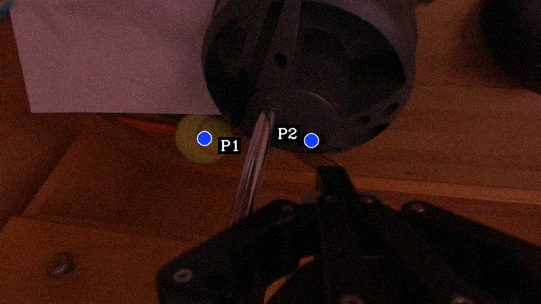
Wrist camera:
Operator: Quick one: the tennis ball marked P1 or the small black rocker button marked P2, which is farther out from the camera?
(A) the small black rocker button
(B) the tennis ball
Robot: B
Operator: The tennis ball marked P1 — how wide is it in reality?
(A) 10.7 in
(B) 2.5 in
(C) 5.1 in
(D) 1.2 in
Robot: B
